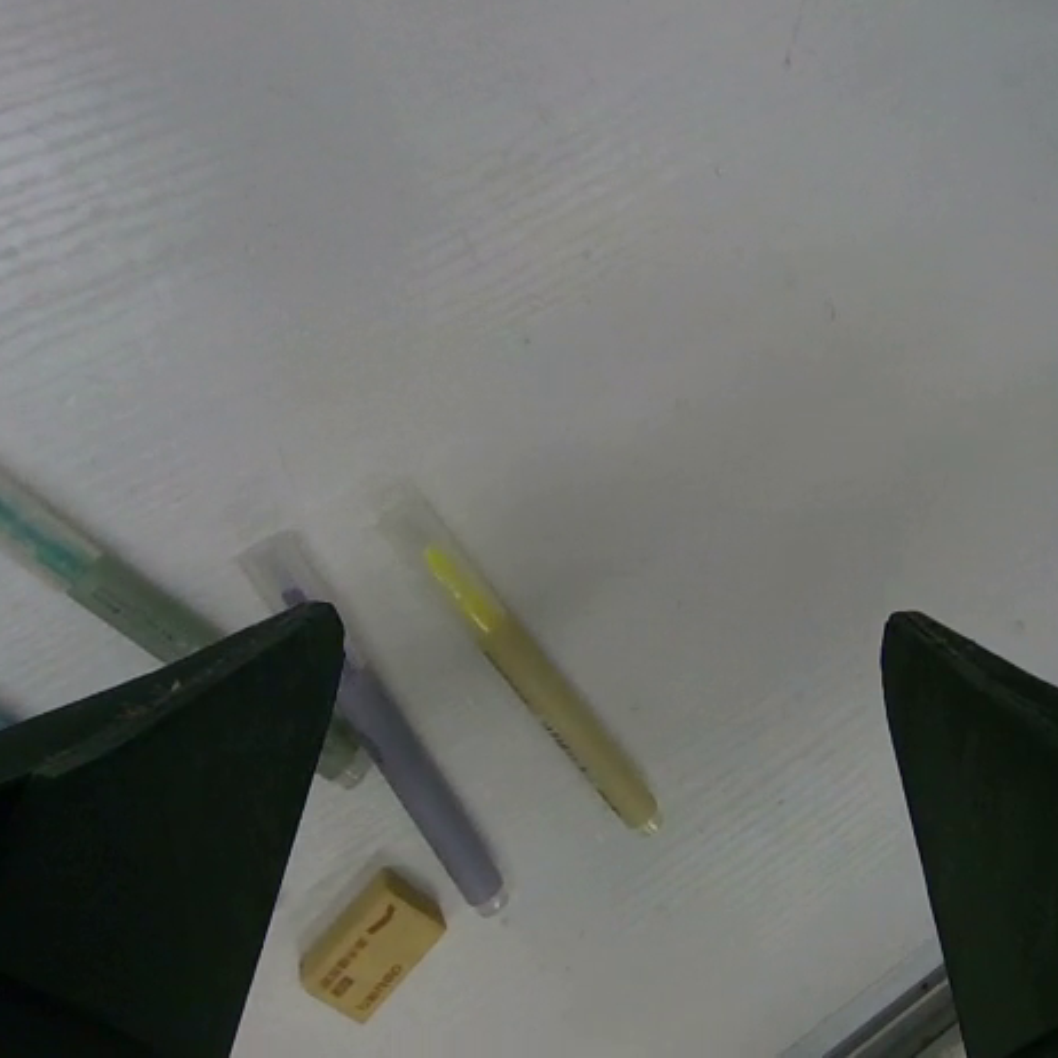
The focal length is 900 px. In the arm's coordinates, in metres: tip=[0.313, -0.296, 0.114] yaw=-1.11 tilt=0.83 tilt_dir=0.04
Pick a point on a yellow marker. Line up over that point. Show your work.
Yellow marker: at (502, 640)
Where the gripper would land: (477, 543)
Gap right in the picture ≈ 0.005 m
Gap up in the picture ≈ -0.025 m
Picture right, in the arm's axes = (cos(yaw), sin(yaw)) = (cos(-1.11), sin(-1.11)) = (0.445, -0.896)
Picture up, in the arm's axes = (-sin(yaw), cos(yaw)) = (0.896, 0.445)
Move = gap right * picture right + gap up * picture up = 0.005 * (0.445, -0.896) + (-0.025) * (0.896, 0.445) = (-0.020, -0.016) m
Target = tip + move = (0.313, -0.296) + (-0.020, -0.016) = (0.293, -0.312) m
Length of the move = sqrt((-0.020)^2 + (-0.016)^2) = 0.026 m
Lined up to begin with (within 0.02 m)? 0.026 >= 0.02, so no
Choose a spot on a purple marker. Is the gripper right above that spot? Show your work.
Purple marker: at (278, 566)
Where the gripper would land: (477, 543)
Gap right in the picture ≈ -0.048 m
Gap up in the picture ≈ -0.003 m
Picture right, in the arm's axes = (cos(yaw), sin(yaw)) = (cos(-1.11), sin(-1.11)) = (0.445, -0.896)
Picture up, in the arm's axes = (-sin(yaw), cos(yaw)) = (0.896, 0.445)
Move = gap right * picture right + gap up * picture up = -0.048 * (0.445, -0.896) + (-0.003) * (0.896, 0.445) = (-0.024, 0.042) m
Target = tip + move = (0.313, -0.296) + (-0.024, 0.042) = (0.289, -0.254) m
Length of the move = sqrt((-0.024)^2 + 0.042^2) = 0.048 m
Lined up (within 0.02 m)? 0.048 >= 0.02, so no
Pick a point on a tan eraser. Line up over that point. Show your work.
Tan eraser: at (390, 926)
Where the gripper would land: (477, 543)
Gap right in the picture ≈ -0.027 m
Gap up in the picture ≈ -0.098 m
Picture right, in the arm's axes = (cos(yaw), sin(yaw)) = (cos(-1.11), sin(-1.11)) = (0.445, -0.896)
Picture up, in the arm's axes = (-sin(yaw), cos(yaw)) = (0.896, 0.445)
Move = gap right * picture right + gap up * picture up = -0.027 * (0.445, -0.896) + (-0.098) * (0.896, 0.445) = (-0.100, -0.019) m
Target = tip + move = (0.313, -0.296) + (-0.100, -0.019) = (0.213, -0.315) m
Length of the move = sqrt((-0.100)^2 + (-0.019)^2) = 0.102 m
Lined up to begin with (within 0.02 m)? 0.102 >= 0.02, so no
